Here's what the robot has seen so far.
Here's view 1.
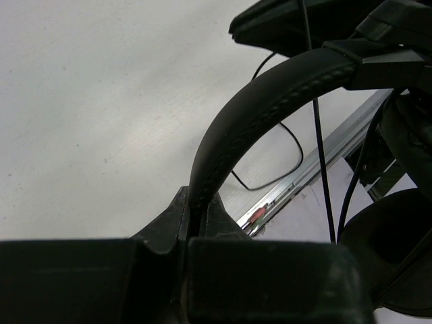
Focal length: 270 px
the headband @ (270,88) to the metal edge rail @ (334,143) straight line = 44 cm
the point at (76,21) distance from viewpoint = 40 cm
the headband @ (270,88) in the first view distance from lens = 10 cm
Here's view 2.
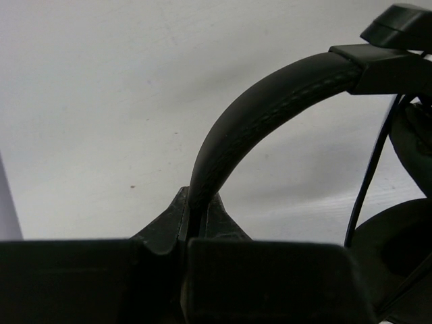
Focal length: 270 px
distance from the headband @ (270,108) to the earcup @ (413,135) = 7 cm
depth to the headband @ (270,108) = 9 cm
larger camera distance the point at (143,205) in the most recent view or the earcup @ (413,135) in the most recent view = The point at (143,205) in the most recent view
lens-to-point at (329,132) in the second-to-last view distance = 50 cm
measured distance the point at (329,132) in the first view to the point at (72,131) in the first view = 44 cm
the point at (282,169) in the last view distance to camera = 33 cm
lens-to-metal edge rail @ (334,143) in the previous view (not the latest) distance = 49 cm
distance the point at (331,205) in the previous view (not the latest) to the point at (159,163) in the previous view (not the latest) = 32 cm
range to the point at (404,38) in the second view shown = 9 cm
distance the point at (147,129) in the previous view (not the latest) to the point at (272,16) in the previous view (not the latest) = 27 cm
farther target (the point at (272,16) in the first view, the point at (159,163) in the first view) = The point at (159,163) in the first view
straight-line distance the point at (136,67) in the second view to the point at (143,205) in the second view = 20 cm
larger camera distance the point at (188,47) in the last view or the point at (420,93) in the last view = The point at (188,47) in the last view
